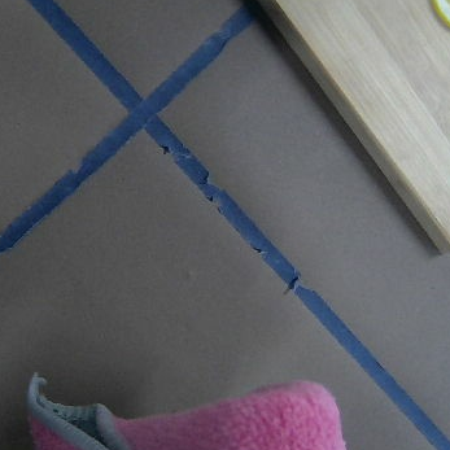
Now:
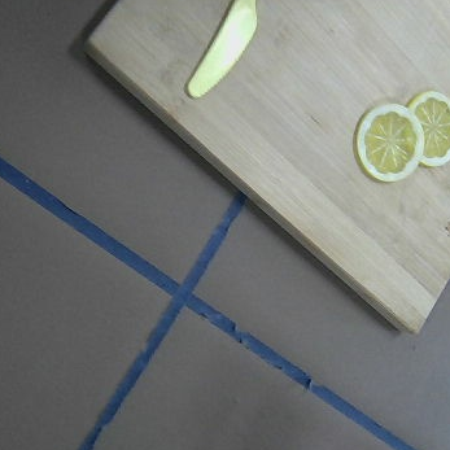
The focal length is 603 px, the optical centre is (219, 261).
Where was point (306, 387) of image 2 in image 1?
[290, 285]
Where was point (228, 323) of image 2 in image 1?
[199, 170]
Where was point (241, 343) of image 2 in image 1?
[212, 201]
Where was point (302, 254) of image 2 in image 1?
[323, 108]
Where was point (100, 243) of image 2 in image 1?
[44, 11]
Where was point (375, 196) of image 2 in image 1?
[442, 49]
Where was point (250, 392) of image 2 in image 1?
[212, 269]
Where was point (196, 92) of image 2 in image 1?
out of view
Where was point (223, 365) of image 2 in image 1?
[182, 222]
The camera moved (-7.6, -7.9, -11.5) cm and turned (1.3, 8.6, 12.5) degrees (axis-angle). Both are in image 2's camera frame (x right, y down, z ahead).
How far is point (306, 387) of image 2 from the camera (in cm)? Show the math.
Same point in image 1: (290, 285)
Lens distortion: small
Without the rotation = (290, 285) rotated by (-1.3, -8.6, -12.5) degrees = (205, 292)
Disparity in x = 205 - 306 = -101 px
Pixels from centre = 205 - 219 = -14 px
Depth = (focal length * move right - pixels from centre * move ahead) / disparity = (603 * (-7.6) - (-14) * (-11.5)) / (-101) = (-4582.8 - 161) / (-101) = -4743.8 / (-101) = 47.0 cm
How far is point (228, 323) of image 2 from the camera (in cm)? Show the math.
Same point in image 1: (199, 170)
Lens distortion: small
Without the rotation = (199, 170) rotated by (-1.3, -8.6, -12.5) degrees = (90, 199)
Disparity in x = 90 - 228 = -138 px
Pixels from centre = 90 - 219 = -129 px
Depth = (focal length * move right - pixels from centre * move ahead) / disparity = (603 * (-7.6) - (-129) * (-11.5)) / (-138) = (-4582.8 - 1483.5) / (-138) = -6066.3 / (-138) = 44.0 cm
